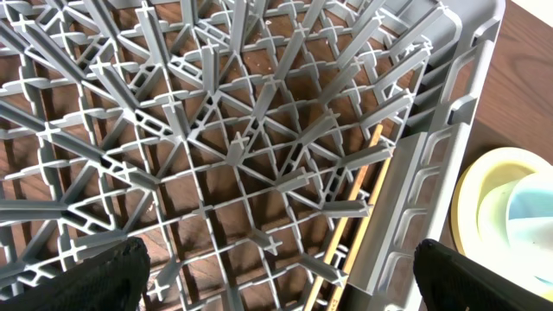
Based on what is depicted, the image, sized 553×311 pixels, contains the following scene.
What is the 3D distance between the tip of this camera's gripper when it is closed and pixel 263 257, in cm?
17.4

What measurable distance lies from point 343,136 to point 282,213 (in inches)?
4.31

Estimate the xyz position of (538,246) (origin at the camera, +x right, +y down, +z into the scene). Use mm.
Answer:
(255, 89, 272)

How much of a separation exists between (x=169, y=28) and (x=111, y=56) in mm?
63

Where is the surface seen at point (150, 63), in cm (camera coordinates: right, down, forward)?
(-12.4, -9.0, 27.0)

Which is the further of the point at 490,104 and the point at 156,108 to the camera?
the point at 490,104

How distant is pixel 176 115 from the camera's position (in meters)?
0.204

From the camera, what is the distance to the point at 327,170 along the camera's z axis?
0.289 m

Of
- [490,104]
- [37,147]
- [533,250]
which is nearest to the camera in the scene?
[37,147]

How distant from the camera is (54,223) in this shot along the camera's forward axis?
231 millimetres

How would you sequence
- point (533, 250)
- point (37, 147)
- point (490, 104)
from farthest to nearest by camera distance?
point (490, 104), point (533, 250), point (37, 147)

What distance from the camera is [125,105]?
24.4 cm

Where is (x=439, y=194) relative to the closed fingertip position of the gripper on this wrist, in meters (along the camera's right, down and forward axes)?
(0.127, -0.004, 0.123)

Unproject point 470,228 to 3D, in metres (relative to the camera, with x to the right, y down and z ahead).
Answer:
(0.218, 0.082, 0.316)

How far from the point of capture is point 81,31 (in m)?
0.270

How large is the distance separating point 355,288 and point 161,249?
185 millimetres

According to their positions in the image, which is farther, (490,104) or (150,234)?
(490,104)

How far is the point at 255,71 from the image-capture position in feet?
0.999

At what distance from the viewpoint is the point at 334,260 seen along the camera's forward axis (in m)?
0.277

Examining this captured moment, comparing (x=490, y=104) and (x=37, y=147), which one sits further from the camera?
(x=490, y=104)

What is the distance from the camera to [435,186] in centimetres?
23.4

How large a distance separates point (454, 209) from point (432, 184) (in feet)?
0.351

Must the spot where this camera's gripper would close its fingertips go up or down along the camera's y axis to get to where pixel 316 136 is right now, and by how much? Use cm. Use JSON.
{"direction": "up", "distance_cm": 5.2}

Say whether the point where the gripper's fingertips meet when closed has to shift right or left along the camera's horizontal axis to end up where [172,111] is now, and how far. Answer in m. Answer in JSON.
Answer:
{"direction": "left", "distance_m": 0.074}

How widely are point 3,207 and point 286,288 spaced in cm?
23.5

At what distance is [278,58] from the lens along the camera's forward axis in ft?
1.026

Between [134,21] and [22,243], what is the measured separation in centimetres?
22.8
